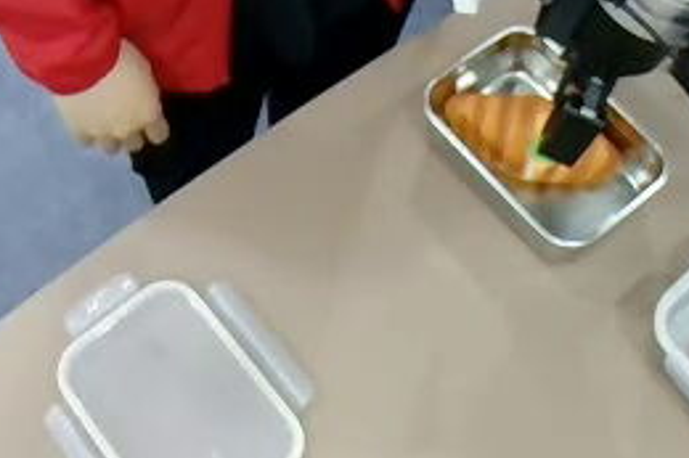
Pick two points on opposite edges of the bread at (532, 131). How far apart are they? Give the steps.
True size ≈ 7.3 cm
Edges: (528, 183), (535, 96)
Apparent size = √((535 - 528)² + (183 - 96)²) = 87 px
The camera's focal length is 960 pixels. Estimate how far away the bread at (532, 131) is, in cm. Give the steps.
Distance from the camera = focal length × true size / apparent size = 960 × 7.3 / 87 = 80.6 cm
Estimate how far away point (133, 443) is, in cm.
68.9
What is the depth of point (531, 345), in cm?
74.1
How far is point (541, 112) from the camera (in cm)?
76.2
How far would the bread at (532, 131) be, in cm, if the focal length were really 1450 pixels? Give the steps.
Distance from the camera = focal length × true size / apparent size = 1450 × 7.3 / 87 = 121.7 cm
